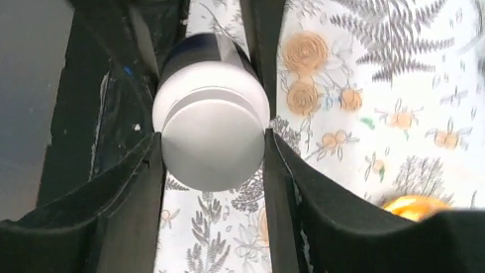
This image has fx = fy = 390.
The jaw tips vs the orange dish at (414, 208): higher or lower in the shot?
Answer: higher
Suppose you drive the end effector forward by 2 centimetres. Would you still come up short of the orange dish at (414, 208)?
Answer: yes
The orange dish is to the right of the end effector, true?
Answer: yes
